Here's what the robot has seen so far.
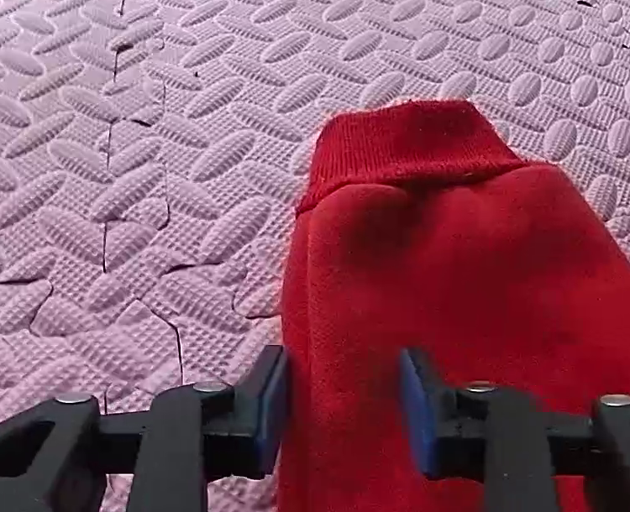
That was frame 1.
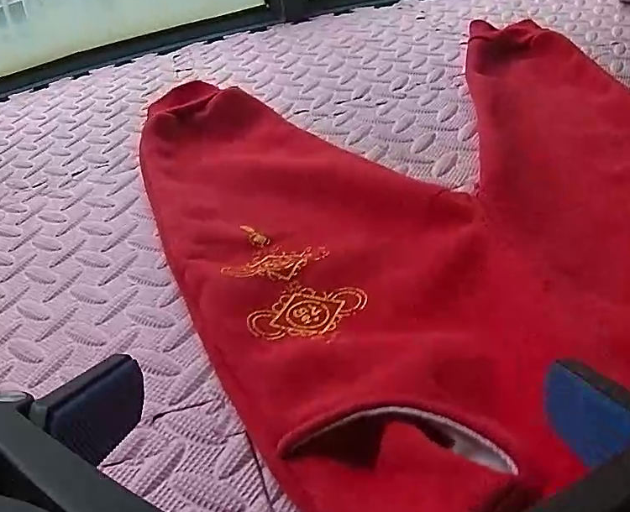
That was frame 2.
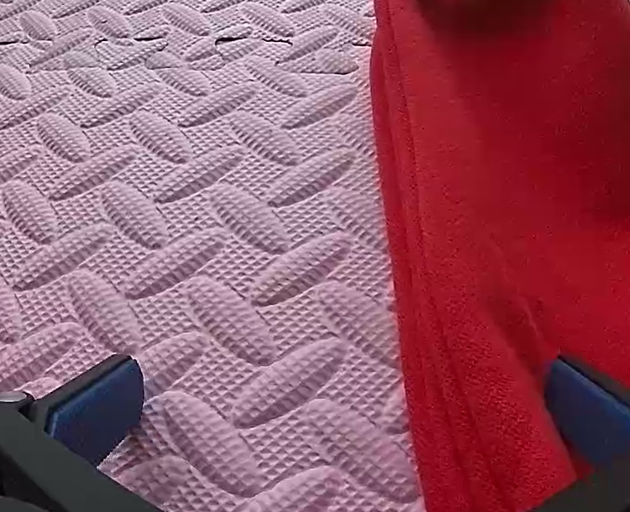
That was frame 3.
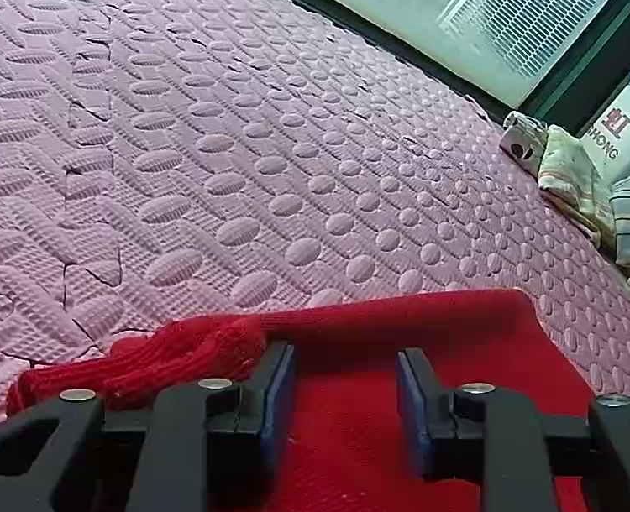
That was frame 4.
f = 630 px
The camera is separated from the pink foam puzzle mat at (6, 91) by 0.256 metres.
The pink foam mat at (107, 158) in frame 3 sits 0.213 metres from the camera.
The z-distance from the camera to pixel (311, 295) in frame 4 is 0.287 metres.
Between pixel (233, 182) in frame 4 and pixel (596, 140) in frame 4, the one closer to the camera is pixel (233, 182) in frame 4.
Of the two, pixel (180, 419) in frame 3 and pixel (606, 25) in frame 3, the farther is pixel (606, 25) in frame 3.
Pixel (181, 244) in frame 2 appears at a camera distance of 0.352 metres.
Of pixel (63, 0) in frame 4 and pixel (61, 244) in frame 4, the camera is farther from pixel (63, 0) in frame 4.
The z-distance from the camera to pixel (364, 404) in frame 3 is 0.160 metres.
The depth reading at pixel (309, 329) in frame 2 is 0.293 metres.
